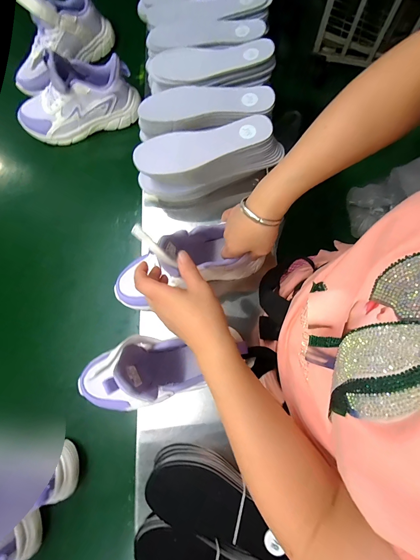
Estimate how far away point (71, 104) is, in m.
0.504
